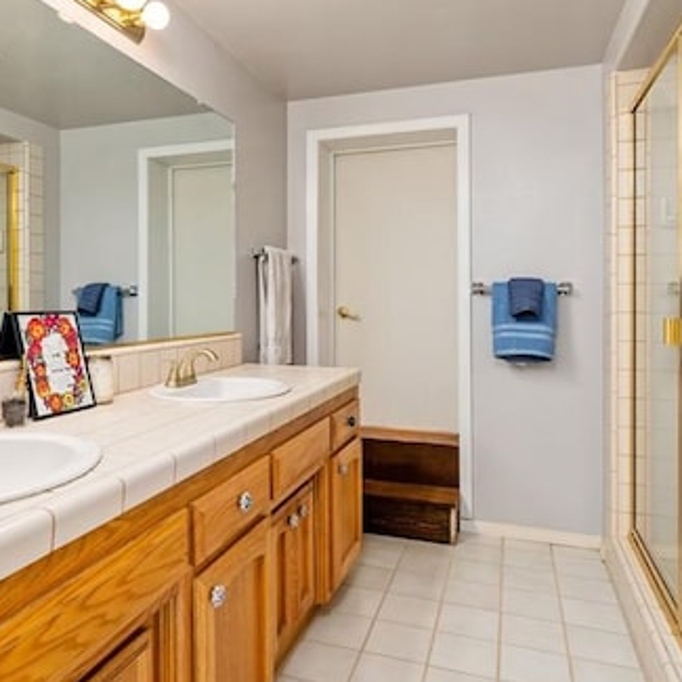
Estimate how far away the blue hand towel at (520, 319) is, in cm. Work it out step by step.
Edges: (525, 277), (525, 361)
Real span ≈ 36.5 cm
Apparent span = 361 - 277 = 84 px
Focal length ≈ 600 px
Distance = focal length × real span / apparent span = 600 × 36.5 / 84 = 260.7 cm
